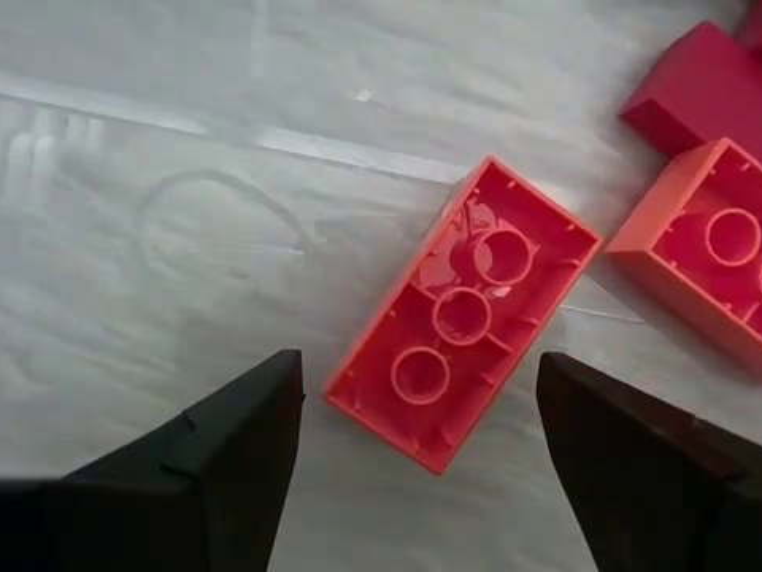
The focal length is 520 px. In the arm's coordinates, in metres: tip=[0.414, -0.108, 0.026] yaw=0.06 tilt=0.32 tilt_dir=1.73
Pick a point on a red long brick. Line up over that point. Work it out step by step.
Red long brick: pixel (462, 312)
Spot straight below the gripper: (423, 368)
Error right in the image ≈ 0.009 m
Error up in the image ≈ 0.012 m
Image right, in the arm's axes = (cos(yaw), sin(yaw)) = (cos(0.06), sin(0.06)) = (0.998, 0.060)
Image up, in the arm's axes = (-sin(yaw), cos(yaw)) = (-0.060, 0.998)
Move = error right × image right + error up × image up = 0.009 × (0.998, 0.060) + 0.012 × (-0.060, 0.998) = (0.008, 0.013) m
Target = tip + move = (0.414, -0.108) + (0.008, 0.013) = (0.422, -0.095) m
Length of the move = √(0.008² + 0.013²) = 0.015 m
Lined up before moving (within 0.02 m)? 0.015 < 0.02, so yes
